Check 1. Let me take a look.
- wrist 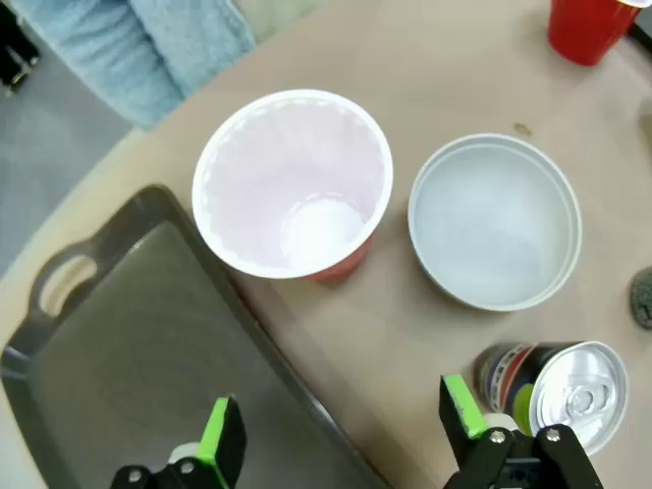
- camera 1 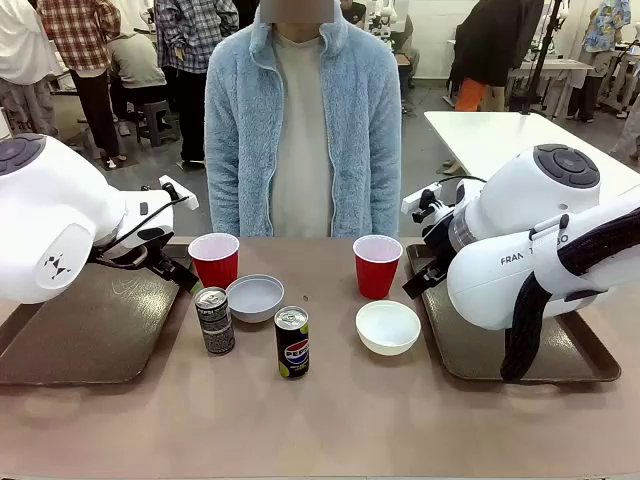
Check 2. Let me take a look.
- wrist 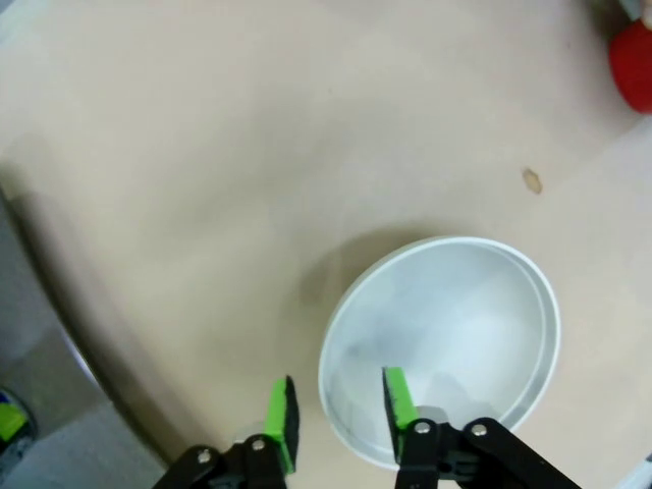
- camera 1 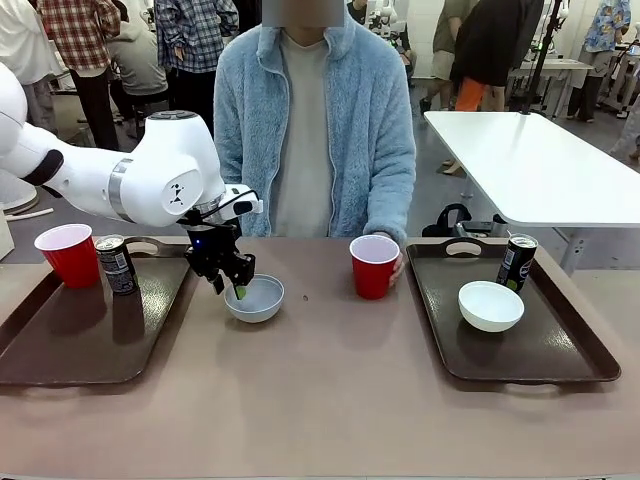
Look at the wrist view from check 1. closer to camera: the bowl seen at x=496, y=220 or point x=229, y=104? The bowl seen at x=496, y=220, it seems.
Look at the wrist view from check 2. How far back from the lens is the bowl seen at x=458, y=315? The bowl seen at x=458, y=315 sits about 162 mm away.
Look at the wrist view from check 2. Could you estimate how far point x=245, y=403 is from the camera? Approximately 191 mm.
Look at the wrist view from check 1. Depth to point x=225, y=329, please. Its depth is about 253 mm.
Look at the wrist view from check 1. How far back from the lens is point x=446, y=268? Maybe 237 mm.
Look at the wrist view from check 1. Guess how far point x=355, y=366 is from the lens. 244 mm.
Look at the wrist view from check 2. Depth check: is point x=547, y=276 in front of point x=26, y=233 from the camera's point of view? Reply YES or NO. NO
